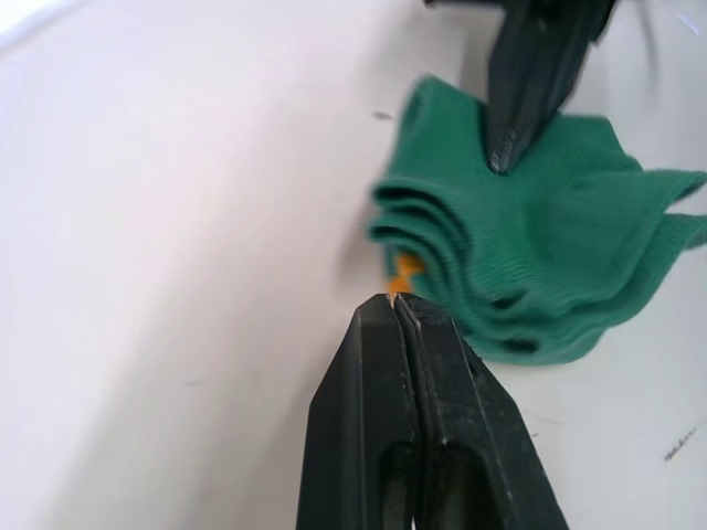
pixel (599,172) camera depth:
0.15 metres
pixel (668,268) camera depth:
0.12 metres
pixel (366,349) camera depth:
0.07 metres
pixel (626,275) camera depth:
0.12 metres
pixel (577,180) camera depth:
0.15 metres
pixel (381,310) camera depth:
0.08 metres
